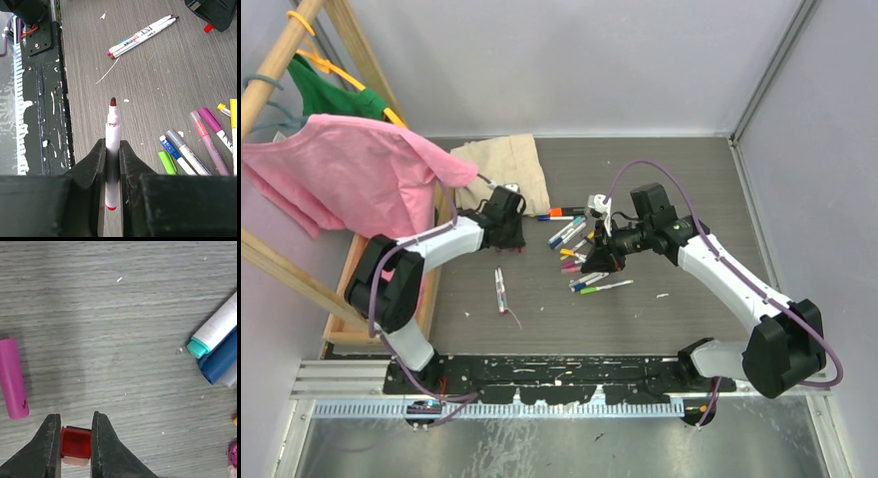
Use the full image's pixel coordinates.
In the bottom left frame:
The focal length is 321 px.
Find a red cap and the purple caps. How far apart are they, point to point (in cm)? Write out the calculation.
Red cap: at (76, 442), depth ≈ 14.0 cm
Purple caps: at (10, 377), depth ≈ 15.6 cm
Difference across the image ≈ 4.3 cm
Depth difference = 15.6 − 14.0 = 1.6 cm
Distance = √(difference across the image² + depth difference²) = √(4.3² + 1.6²) = 4.6 cm
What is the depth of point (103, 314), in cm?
16.8
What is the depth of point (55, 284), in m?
0.158
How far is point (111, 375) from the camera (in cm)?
18.0
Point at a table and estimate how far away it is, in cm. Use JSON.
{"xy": [127, 310], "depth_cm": 16.9}
